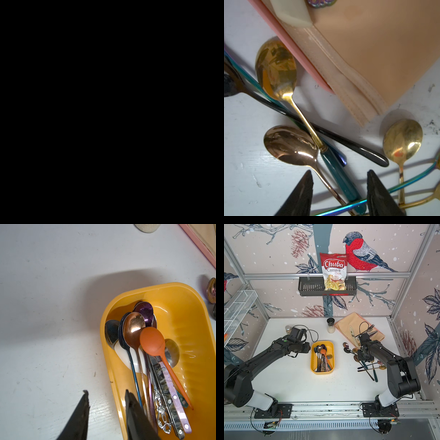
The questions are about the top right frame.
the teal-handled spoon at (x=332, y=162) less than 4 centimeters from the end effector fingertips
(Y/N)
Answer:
Y
